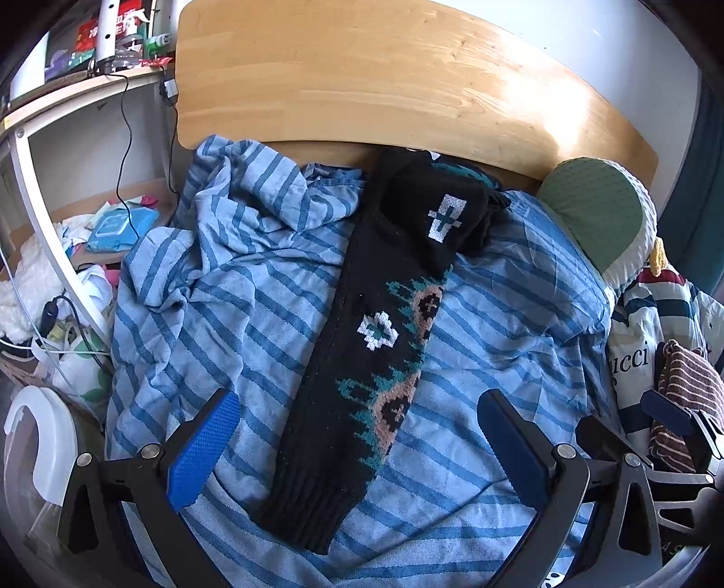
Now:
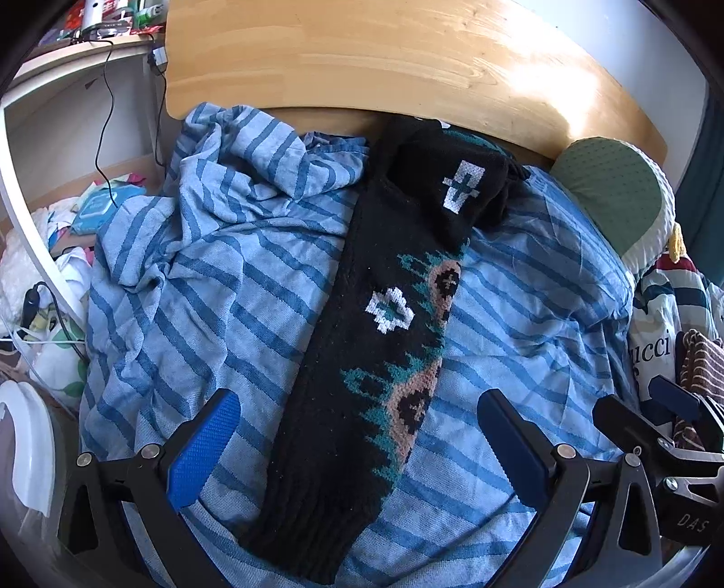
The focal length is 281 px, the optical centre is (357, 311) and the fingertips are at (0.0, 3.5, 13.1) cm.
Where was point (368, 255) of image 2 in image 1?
[361, 282]
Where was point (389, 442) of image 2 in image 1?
[373, 438]
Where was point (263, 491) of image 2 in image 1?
[272, 476]
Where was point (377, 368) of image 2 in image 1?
[365, 379]
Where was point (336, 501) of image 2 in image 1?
[330, 485]
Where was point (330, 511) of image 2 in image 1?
[325, 493]
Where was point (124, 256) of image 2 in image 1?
[150, 281]
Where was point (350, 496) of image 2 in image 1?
[341, 480]
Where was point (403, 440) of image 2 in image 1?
[385, 436]
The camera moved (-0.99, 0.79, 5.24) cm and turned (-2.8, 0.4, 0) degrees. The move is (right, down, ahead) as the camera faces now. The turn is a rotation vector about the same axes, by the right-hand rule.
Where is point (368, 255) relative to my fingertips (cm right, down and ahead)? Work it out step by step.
Match in image 1: (361, 282)
Lens distortion: too large to triangulate
Depth ≈ 29.0 cm
Right of the camera = (x - centre x) * depth / focal length = (368 - 357) * 29.0 / 281 = 1.1 cm
Down from the camera = (y - centre y) * depth / focal length = (255 - 311) * 29.0 / 281 = -5.8 cm
Offset = (right, down, depth) - fingertips = (1.1, -5.8, 29.0) - (0.0, 3.5, 13.1) = (1.1, -9.3, 15.9) cm
Would the fingertips close on that exact spot? no
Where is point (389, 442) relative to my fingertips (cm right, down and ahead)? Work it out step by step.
Match in image 1: (373, 438)
Lens distortion: small
Without the rotation = (373, 438) rotated by (2.8, -0.4, 0) degrees = (371, 422)
Disparity in y = 422 - 442 = -20 px
Pixels from centre = 422 - 311 = 111 px
Depth = (focal length * move down - pixels from centre * move ahead) / disparity = (281 * 0.79 - 111 * 5.24) / (-20) = (221.99 - 581.64) / (-20) = -359.65 / (-20) = 18.0 cm
Right of the camera ≈ 2.3 cm
Down from the camera ≈ 9.2 cm
Offset = (right, down, depth) - fingertips = (2.3, 9.2, 18.0) - (0.0, 3.5, 13.1) = (2.3, 5.7, 4.9) cm
Would the fingertips close on that exact spot? no
